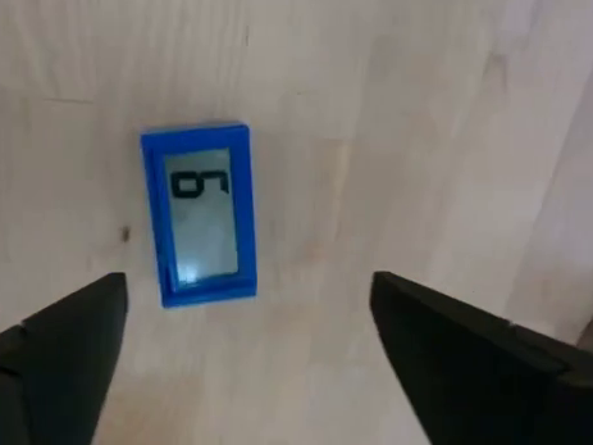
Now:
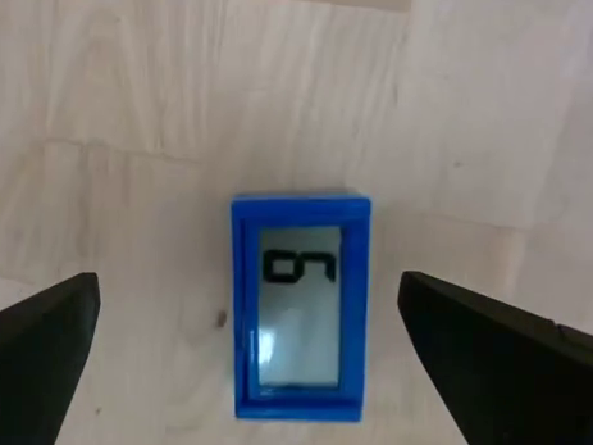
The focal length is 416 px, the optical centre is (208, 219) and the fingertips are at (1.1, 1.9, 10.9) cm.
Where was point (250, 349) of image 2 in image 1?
[169, 253]
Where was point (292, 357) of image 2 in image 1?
[201, 254]
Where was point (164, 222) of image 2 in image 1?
[67, 157]
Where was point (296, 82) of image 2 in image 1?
[167, 26]
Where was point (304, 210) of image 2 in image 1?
[200, 138]
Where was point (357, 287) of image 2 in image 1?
[245, 195]
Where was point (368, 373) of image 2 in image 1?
[257, 259]
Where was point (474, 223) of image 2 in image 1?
[314, 139]
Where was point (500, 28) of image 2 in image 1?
out of view
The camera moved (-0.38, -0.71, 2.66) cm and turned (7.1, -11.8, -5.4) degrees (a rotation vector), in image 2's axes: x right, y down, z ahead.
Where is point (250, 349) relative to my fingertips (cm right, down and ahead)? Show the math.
Match in image 1: (169, 253)
Lens distortion: small
Corrected for the turn = (169, 253) rotated by (-7.1, 11.8, 5.4) degrees = (249, 306)
Disparity in y = 306 - 349 = -43 px
Pixels from centre = 306 - 219 = 87 px
Depth = (focal length * move down - pixels from centre * move ahead) / disparity = (416 * (-0.71) - 87 * 2.66) / (-43) = (-295.36 - 231.42) / (-43) = -526.78 / (-43) = 12.3 cm
Right of the camera = (x - centre x) * depth / focal length = (250 - 208) * 12.3 / 416 = 1.2 cm
Down from the camera = (y - centre y) * depth / focal length = (349 - 219) * 12.3 / 416 = 3.8 cm
Offset = (right, down, depth) - fingertips = (1.2, 3.8, 12.3) - (1.1, 1.9, 10.9) = (0.1, 1.9, 1.4) cm
Between the fingers? no
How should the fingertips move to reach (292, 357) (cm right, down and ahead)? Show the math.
Match in image 1: (201, 254)
Lens distortion: small
Corrected for the turn = (201, 254) rotated by (-7.1, 11.8, 5.4) degrees = (282, 311)
Disparity in y = 311 - 357 = -46 px
Pixels from centre = 311 - 219 = 92 px
Depth = (focal length * move down - pixels from centre * move ahead) / disparity = (416 * (-0.71) - 92 * 2.66) / (-46) = (-295.36 - 244.72) / (-46) = -540.08 / (-46) = 11.7 cm
Right of the camera = (x - centre x) * depth / focal length = (292 - 208) * 11.7 / 416 = 2.4 cm
Down from the camera = (y - centre y) * depth / focal length = (357 - 219) * 11.7 / 416 = 3.9 cm
Offset = (right, down, depth) - fingertips = (2.4, 3.9, 11.7) - (1.1, 1.9, 10.9) = (1.3, 2.0, 0.8) cm
Between the fingers? no
